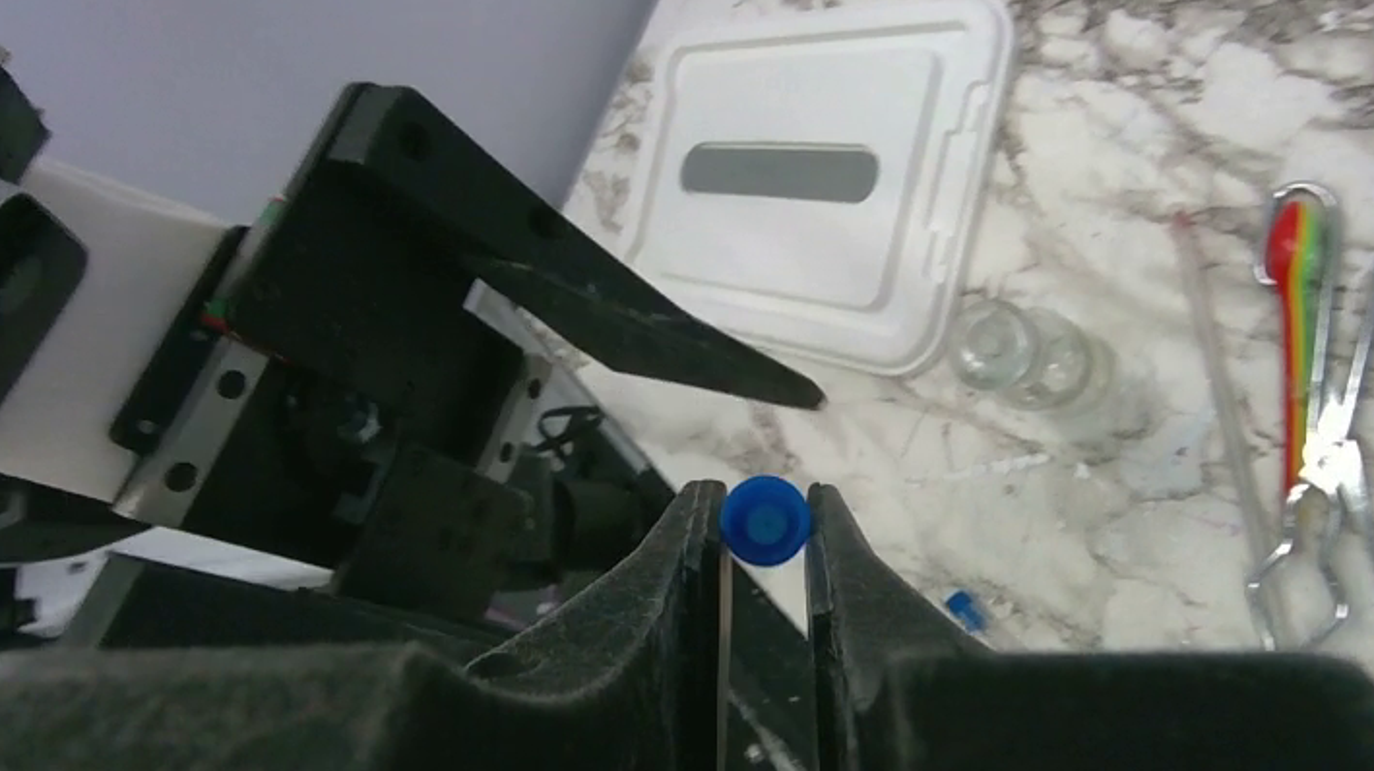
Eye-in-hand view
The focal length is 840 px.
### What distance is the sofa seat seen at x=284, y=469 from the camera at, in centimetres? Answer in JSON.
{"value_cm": null}

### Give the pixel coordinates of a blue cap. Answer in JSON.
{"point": [762, 518]}

